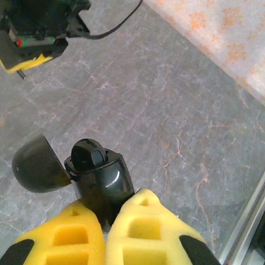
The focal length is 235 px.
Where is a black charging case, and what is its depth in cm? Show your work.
Pixel: (102, 182)
Edges: (24, 145), (126, 200)
Size in the image = sqrt((126 - 24)^2 + (200 - 145)^2) = 116 px
Real size: about 4.2 cm
Distance from the camera = focal length * real size / size in the image = 235 * 4.2 / 116 = 8.5 cm
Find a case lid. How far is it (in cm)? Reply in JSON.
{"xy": [36, 163], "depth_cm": 8.1}
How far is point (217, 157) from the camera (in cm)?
45.5
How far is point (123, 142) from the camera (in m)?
0.405
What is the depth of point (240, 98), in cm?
58.6
